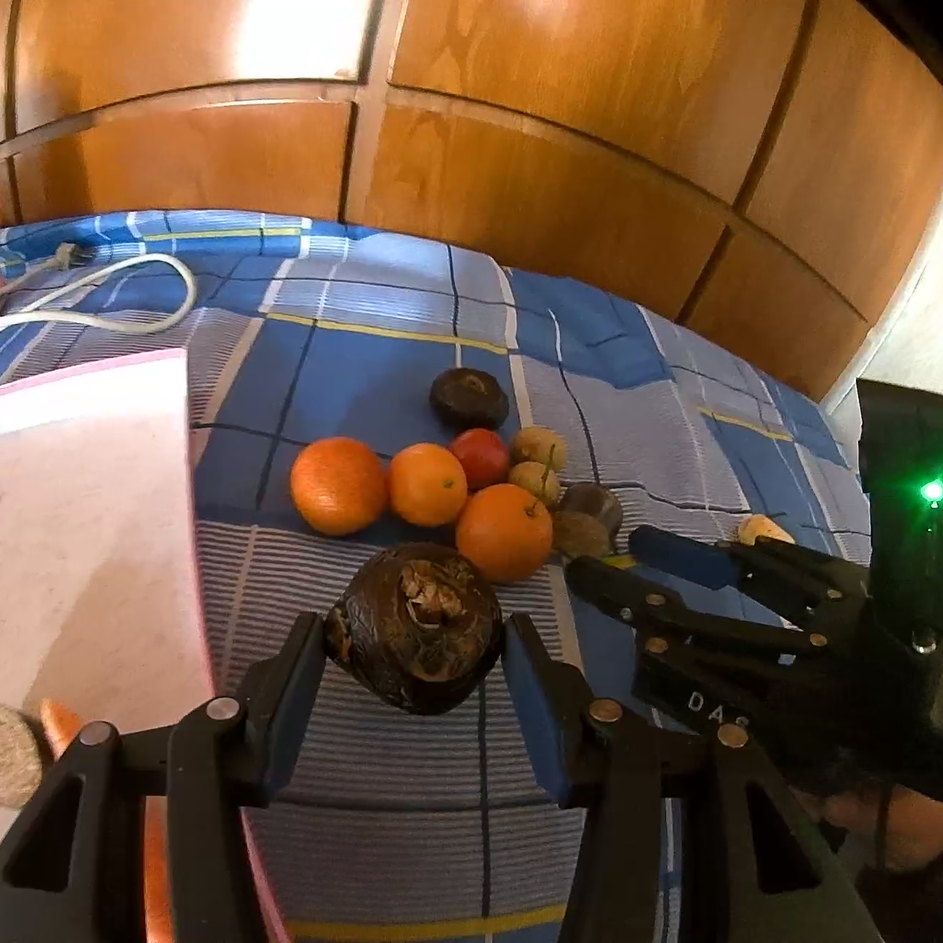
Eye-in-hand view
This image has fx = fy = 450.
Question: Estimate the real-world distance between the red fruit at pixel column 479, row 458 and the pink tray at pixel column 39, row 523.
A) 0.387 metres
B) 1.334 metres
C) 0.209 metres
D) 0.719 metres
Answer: C)

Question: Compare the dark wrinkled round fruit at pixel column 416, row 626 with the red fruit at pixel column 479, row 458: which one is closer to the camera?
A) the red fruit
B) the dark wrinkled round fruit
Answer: B)

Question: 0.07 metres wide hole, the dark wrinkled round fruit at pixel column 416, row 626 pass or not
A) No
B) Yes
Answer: B)

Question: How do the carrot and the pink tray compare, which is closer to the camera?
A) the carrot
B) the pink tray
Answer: A)

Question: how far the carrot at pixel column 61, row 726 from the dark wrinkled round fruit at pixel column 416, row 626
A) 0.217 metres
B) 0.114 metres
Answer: B)

